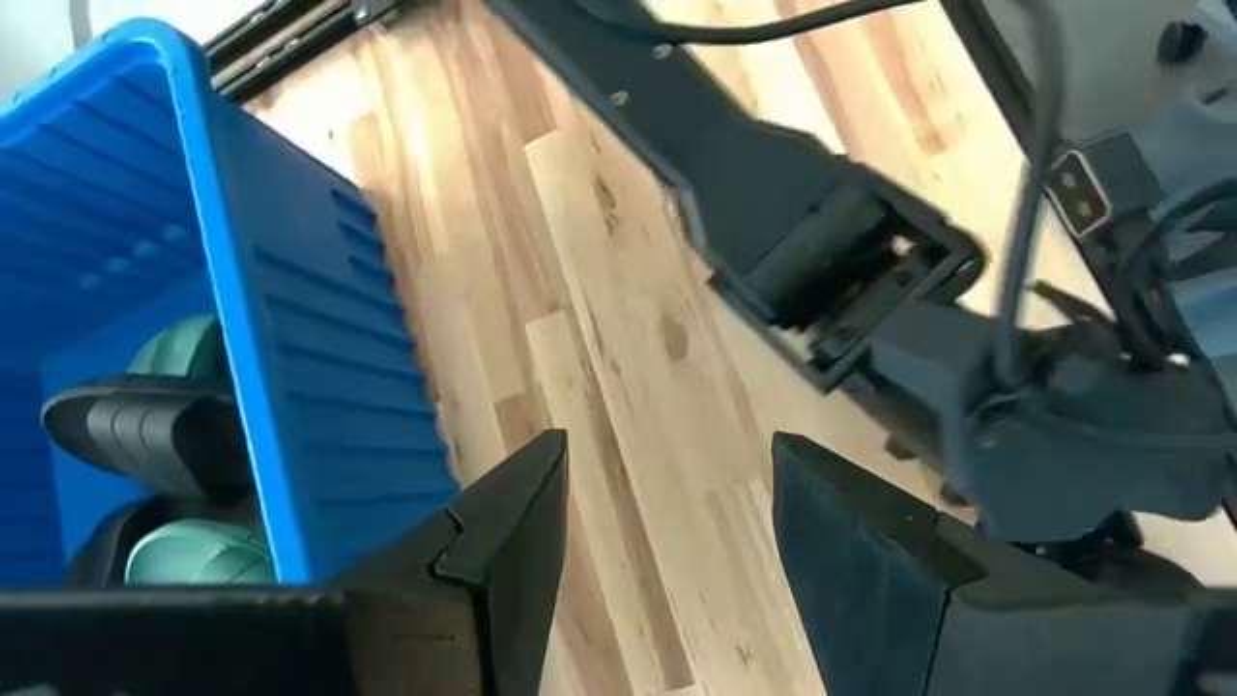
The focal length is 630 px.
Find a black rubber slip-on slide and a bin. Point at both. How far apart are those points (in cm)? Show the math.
Black rubber slip-on slide: pixel (147, 426), depth ~ 42.2 cm
Bin: pixel (174, 215), depth ~ 51.9 cm
Difference in the image plane ~ 17.3 cm
Depth difference = 51.9 - 42.2 = 9.7 cm
Total distance = sqrt(difference in the image plane**2 + depth difference**2) = sqrt(17.3**2 + 9.7**2) = 19.8 cm
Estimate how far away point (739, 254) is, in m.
0.252
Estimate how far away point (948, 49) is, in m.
0.422
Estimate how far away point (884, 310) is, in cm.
24.5
